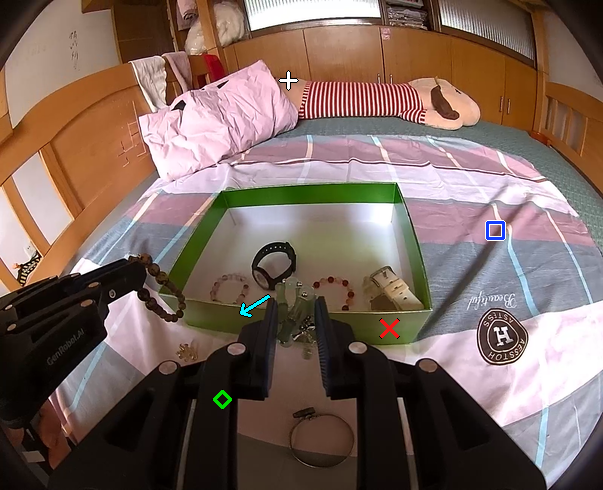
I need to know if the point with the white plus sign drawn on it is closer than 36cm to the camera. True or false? False.
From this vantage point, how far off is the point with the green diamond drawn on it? 5.3cm.
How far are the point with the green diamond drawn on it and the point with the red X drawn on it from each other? 17.6cm.
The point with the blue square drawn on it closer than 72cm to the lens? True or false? True.
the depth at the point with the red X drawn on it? 19.1cm.
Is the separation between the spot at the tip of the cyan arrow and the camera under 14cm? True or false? False.
